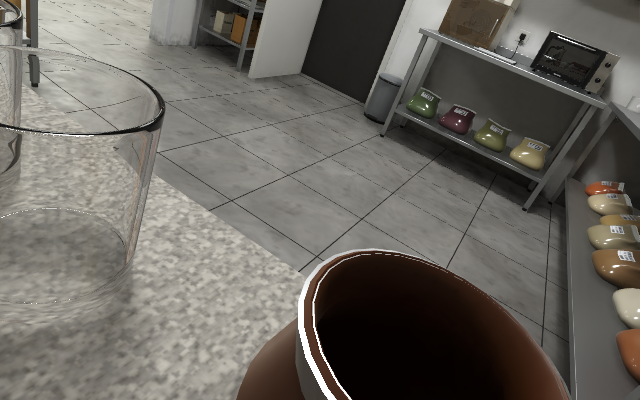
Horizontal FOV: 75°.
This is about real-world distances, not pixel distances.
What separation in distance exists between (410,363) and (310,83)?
12.794 ft

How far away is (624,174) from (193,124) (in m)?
2.989

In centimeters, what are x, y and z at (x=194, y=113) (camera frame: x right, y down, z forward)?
(-74.0, -51.0, 245.0)

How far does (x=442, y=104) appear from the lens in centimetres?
346.3

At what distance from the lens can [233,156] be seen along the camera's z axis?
2155 millimetres

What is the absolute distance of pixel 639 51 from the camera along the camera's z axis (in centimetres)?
275.7

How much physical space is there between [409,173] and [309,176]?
839 millimetres

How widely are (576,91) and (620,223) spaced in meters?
0.838

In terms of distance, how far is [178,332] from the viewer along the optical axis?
192 millimetres

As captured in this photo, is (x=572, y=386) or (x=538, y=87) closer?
(x=572, y=386)

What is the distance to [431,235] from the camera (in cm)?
213.6

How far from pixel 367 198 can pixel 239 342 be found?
2.077 meters

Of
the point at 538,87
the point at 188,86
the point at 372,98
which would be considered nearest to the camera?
the point at 188,86

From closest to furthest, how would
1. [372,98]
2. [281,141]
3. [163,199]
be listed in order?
[163,199] < [281,141] < [372,98]

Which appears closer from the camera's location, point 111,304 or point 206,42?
point 111,304

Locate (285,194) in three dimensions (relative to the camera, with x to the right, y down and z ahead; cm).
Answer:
(-16.6, -2.6, 200.1)

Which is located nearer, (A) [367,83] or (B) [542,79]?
(B) [542,79]

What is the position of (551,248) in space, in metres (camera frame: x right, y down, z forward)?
(1.391, 0.291, 2.497)

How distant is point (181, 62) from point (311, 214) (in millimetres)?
1952

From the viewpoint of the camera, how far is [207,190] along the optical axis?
180.9cm

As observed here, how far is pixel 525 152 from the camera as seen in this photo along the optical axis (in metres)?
2.881

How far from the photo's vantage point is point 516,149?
292.2cm

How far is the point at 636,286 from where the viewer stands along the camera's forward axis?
5.590 ft
